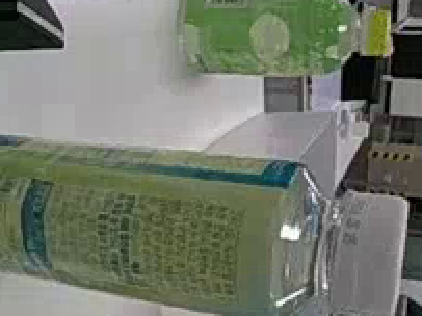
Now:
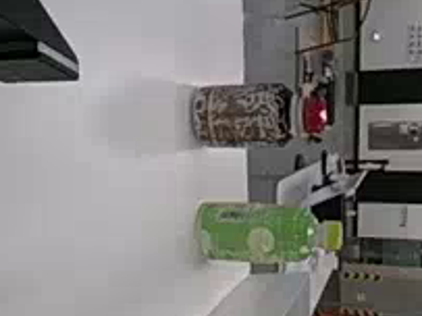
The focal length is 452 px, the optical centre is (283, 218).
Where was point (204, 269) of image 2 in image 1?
[199, 85]
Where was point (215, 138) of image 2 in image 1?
out of view
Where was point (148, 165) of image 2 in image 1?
out of view
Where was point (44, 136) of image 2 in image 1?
out of view
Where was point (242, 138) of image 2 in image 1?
out of view
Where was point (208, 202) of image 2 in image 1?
out of view
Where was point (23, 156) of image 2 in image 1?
out of view
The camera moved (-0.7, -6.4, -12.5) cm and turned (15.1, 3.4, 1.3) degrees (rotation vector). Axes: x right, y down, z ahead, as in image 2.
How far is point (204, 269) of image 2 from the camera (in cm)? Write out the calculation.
Same point in image 1: (199, 85)
Lens distortion: small
With the camera's turn undone = (199, 85) rotated by (-15.1, -3.4, -1.3) degrees = (173, 209)
Disparity in y = 209 − 269 = -60 px
Pixels from centre = 209 − 218 = -9 px
Depth = (focal length × move down − pixels from centre × move ahead) / disparity = (452 × (-6.4) − (-9) × (-12.5)) / (-60) = (-2892.8 − 112.5) / (-60) = -3005.3 / (-60) = 50.1 cm
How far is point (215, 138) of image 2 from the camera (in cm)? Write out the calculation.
Same point in image 1: out of view, so can't triangulate
Estimated depth ≈ 46.1 cm
